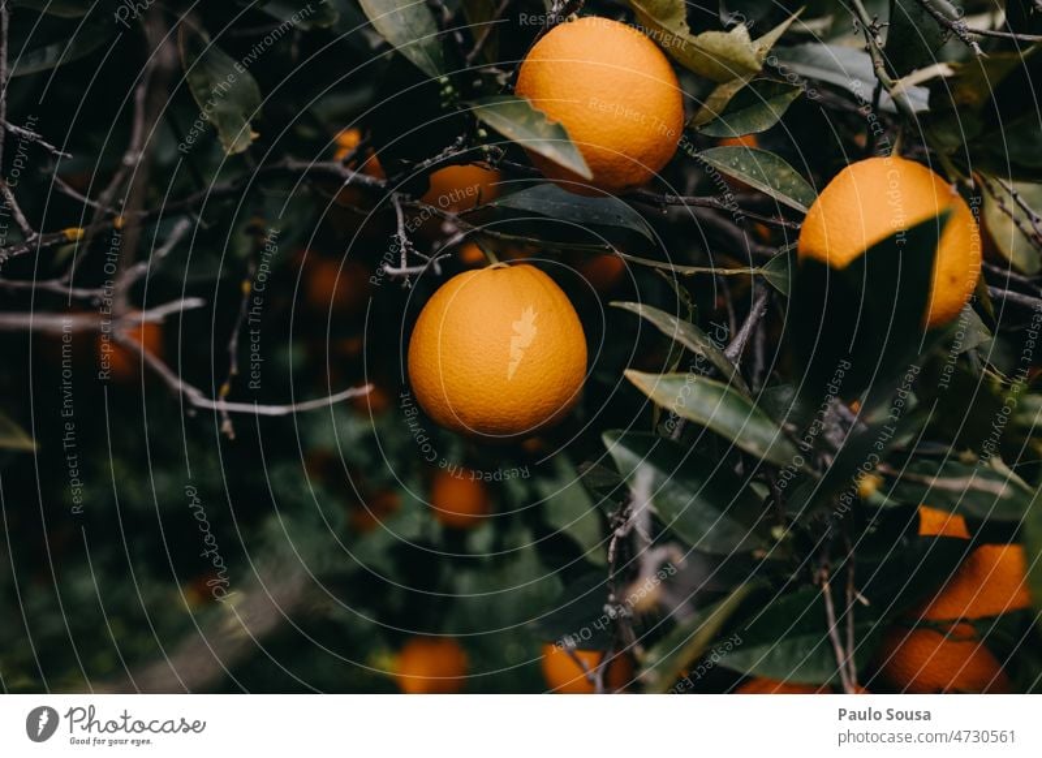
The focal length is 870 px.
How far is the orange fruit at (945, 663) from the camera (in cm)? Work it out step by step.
Opposite edges: (882, 667), (1002, 668)
Real size ~ 6.1 cm
Size in pixels = sqrt((1002 - 882)**2 + (668 - 667)**2) = 120 px
Distance = focal length * real size / size in pixels = 870 * 6.1 / 120 = 44.2 cm
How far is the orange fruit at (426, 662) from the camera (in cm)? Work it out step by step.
Opposite edges: (393, 665), (468, 665)
Real size ~ 6.4 cm
Size in pixels = 468 - 393 = 75 px
Distance = focal length * real size / size in pixels = 870 * 6.4 / 75 = 74.2 cm
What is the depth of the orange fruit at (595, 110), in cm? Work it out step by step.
Opposite edges: (593, 16), (593, 191)
Real size ~ 8.1 cm
Size in pixels = 191 - 16 = 175 px
Distance = focal length * real size / size in pixels = 870 * 8.1 / 175 = 40.3 cm
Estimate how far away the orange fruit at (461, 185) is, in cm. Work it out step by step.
Opposite edges: (425, 193), (499, 187)
Real size ~ 4.3 cm
Size in pixels = sqrt((499 - 425)**2 + (193 - 187)**2) = 74 px
Distance = focal length * real size / size in pixels = 870 * 4.3 / 74 = 50.6 cm
